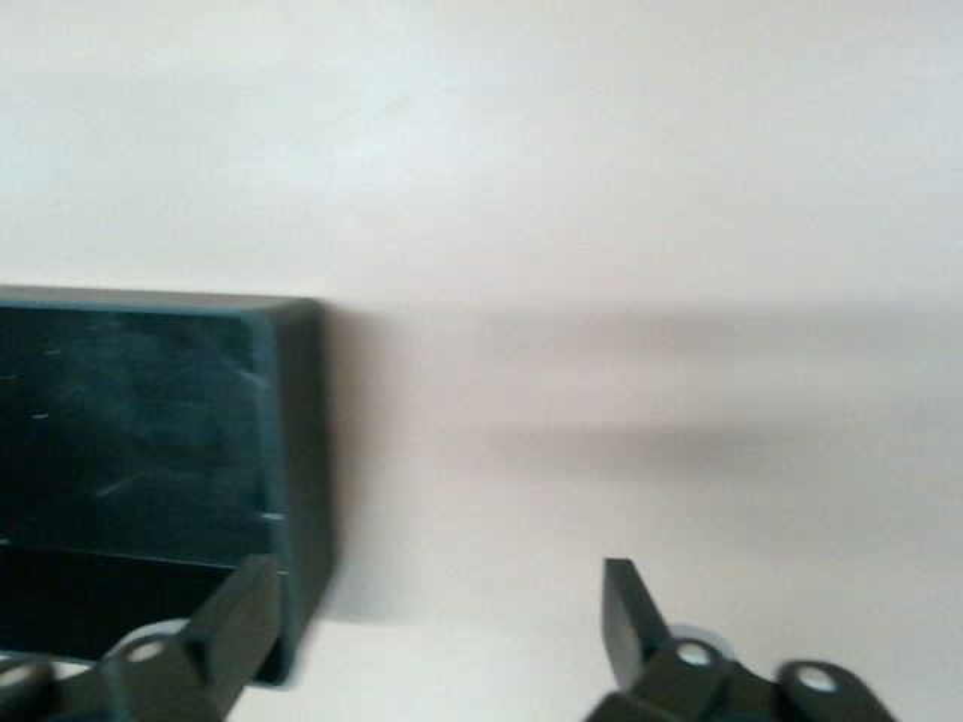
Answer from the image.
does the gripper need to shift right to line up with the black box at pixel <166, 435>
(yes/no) No
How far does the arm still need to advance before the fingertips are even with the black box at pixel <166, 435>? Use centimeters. 25.0 centimetres
